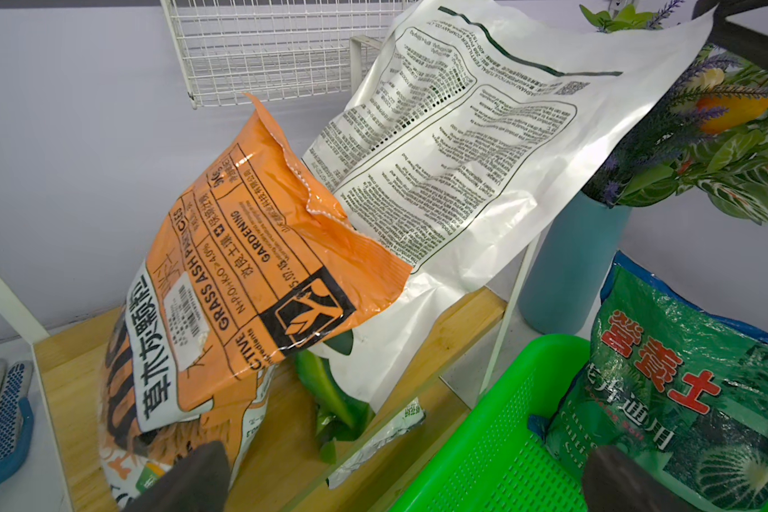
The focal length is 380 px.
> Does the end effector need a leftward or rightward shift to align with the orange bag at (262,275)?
Left.
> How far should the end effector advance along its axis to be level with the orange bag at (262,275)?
7.6 centimetres.
